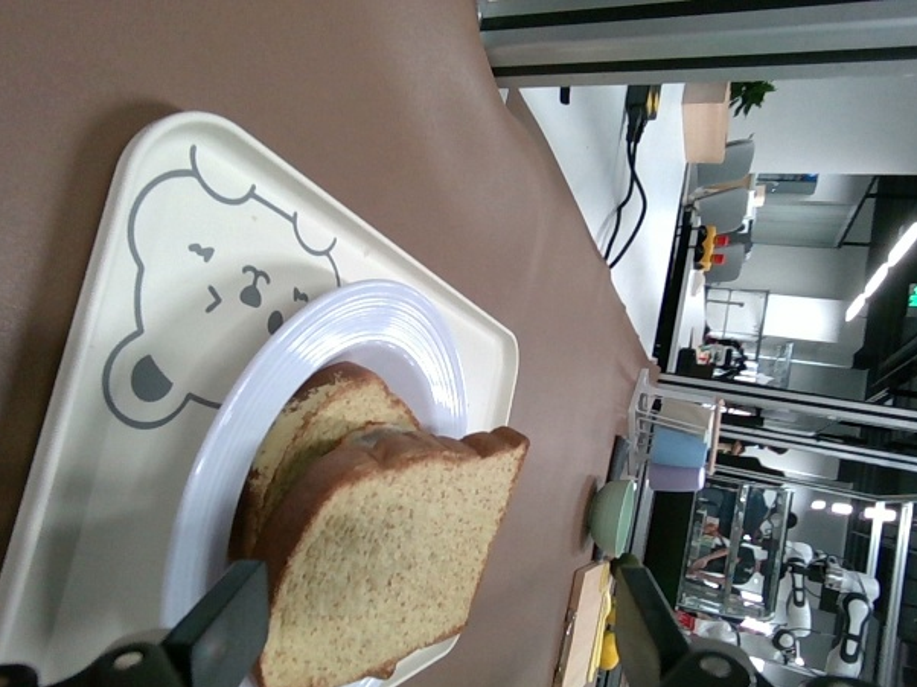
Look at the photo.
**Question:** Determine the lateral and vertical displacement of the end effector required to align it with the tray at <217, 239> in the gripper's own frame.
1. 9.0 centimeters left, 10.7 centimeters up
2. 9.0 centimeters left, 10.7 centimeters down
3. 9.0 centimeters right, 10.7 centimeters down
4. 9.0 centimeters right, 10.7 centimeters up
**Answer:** 1

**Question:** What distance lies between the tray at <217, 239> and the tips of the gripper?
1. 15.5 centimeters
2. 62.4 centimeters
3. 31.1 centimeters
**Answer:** 1

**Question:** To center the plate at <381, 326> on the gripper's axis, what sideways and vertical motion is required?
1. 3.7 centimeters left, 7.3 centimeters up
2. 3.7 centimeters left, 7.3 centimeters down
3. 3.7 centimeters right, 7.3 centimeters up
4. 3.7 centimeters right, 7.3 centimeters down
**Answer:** 1

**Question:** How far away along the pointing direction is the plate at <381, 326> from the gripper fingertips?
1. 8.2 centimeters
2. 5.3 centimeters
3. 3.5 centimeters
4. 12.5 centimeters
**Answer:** 4

